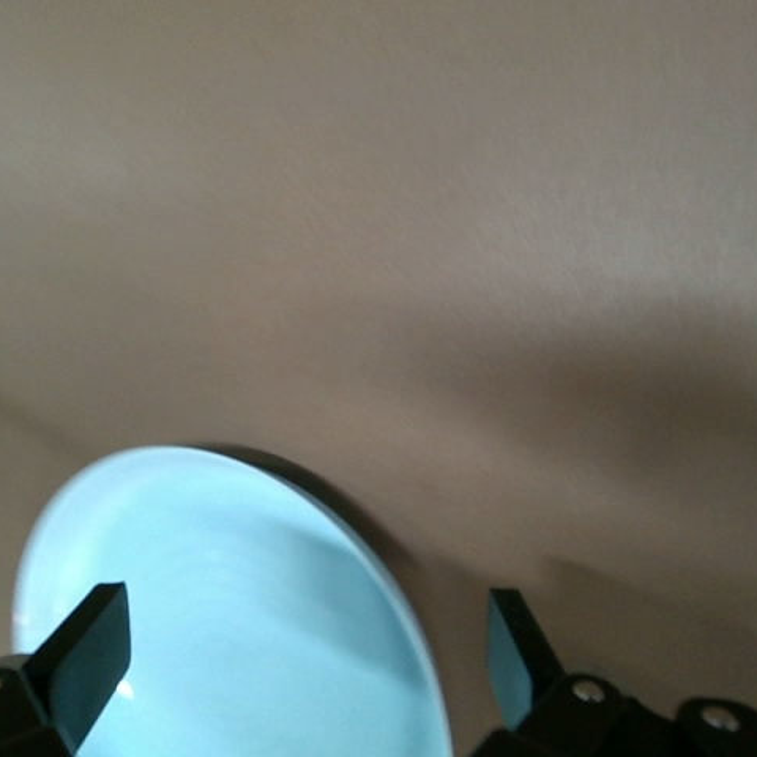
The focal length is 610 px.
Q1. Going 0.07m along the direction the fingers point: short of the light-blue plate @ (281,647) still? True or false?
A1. false

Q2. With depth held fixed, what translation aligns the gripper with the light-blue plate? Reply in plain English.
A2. Slide 0.015m left and 0.042m down.

